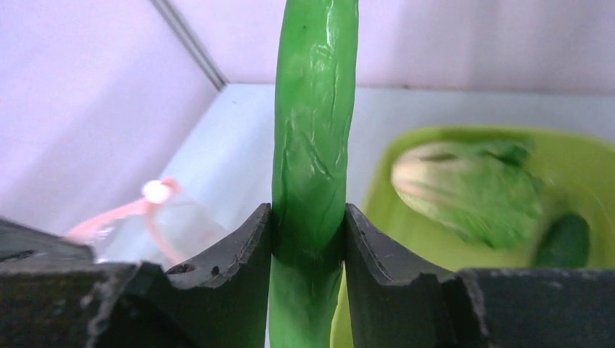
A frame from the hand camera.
(1) what is distance of pixel (581, 235) to the camera
No need to be exact.
Solution: 34 cm
(2) Estimate the camera's range to pixel (305, 285). No need to be exact.
Solution: 13 cm
(3) nearer the camera? pixel (320, 158) or pixel (417, 173)
Solution: pixel (320, 158)
(4) Measured from the camera, is pixel (585, 212) farther than pixel (531, 65)?
Solution: no
(5) At what distance from the camera does pixel (168, 15) appear? No need to be exact.
Solution: 71 cm
